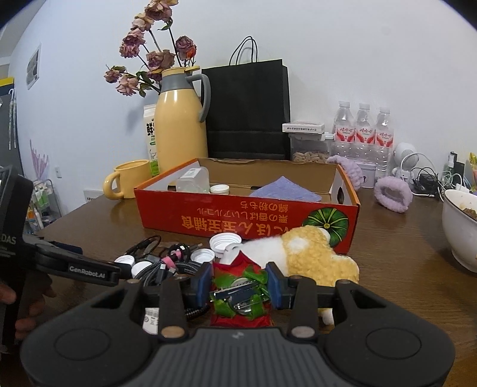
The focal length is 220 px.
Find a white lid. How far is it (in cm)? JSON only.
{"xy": [201, 255], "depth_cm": 26.7}
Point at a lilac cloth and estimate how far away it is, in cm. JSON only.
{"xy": [282, 188], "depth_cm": 38.7}
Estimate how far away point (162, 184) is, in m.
0.395
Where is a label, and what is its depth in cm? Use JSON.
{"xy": [343, 133], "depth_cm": 54.9}
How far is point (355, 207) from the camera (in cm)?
23.7
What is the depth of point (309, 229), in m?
0.220
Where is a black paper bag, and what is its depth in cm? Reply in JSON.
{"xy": [249, 109], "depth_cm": 56.5}
